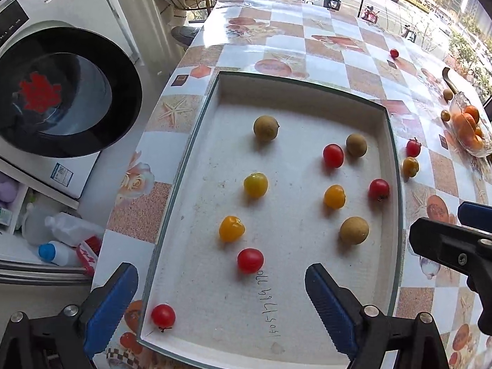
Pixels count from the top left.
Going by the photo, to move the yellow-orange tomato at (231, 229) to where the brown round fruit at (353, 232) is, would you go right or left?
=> Right
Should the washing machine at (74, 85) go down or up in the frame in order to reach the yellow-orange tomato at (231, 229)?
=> Down
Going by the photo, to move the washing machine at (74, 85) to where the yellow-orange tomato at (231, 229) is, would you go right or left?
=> Right
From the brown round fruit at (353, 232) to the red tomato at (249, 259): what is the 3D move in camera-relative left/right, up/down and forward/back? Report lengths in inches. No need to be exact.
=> Left 4 inches, down 1 inch, forward 0 inches
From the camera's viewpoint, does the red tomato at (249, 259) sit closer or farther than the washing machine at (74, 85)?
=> Closer
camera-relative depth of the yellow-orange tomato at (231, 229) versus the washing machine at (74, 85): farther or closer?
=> Closer
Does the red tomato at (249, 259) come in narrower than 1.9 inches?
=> Yep
